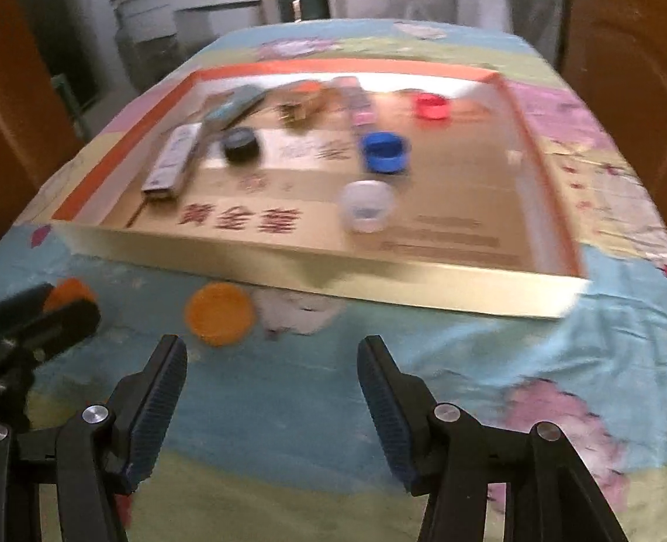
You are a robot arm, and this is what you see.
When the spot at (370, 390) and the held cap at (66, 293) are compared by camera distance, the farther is the held cap at (66, 293).
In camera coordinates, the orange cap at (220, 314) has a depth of 15.9cm.
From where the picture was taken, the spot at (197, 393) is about 14.4cm away.
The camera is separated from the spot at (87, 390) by 14.2cm.
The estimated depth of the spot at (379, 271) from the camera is 15.0cm.
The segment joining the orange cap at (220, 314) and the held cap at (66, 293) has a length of 7.7cm.
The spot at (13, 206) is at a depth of 23.6cm.
